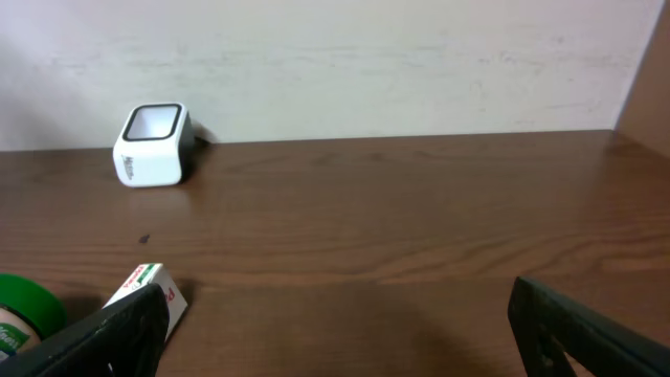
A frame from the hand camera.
Which side of the fingers is the box at pixel x=150, y=272 on, and how far over?
Answer: That's 14.3 centimetres left.
How far should the end effector advance along its axis to be level with the box at pixel x=150, y=272?
Answer: About 14.0 centimetres.
